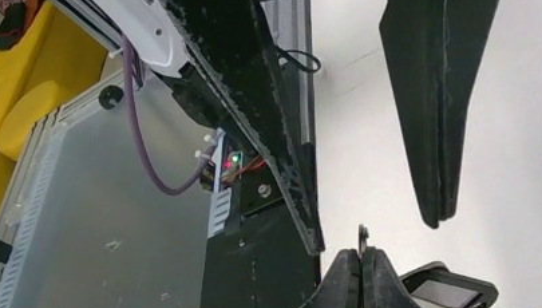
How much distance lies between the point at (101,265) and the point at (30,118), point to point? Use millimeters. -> 1982 millimeters.
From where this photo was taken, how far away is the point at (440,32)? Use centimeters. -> 12.8 centimeters.
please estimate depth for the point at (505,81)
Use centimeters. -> 47.5 centimeters.
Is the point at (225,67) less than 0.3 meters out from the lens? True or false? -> True.
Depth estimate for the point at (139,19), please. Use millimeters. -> 517 millimeters.
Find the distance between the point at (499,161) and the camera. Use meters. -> 0.432 meters.
